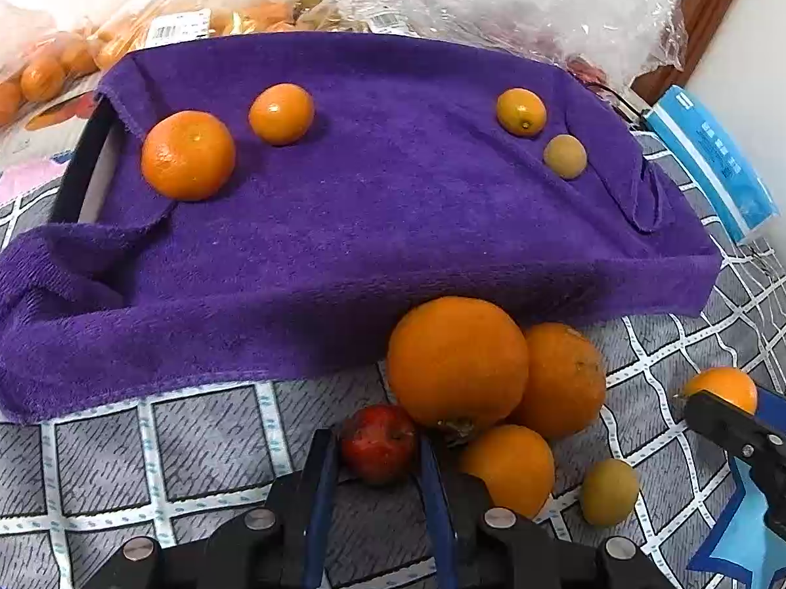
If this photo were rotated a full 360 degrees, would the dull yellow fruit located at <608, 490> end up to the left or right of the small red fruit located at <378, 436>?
right
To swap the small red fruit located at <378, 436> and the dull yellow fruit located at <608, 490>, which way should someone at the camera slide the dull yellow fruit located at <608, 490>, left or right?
left
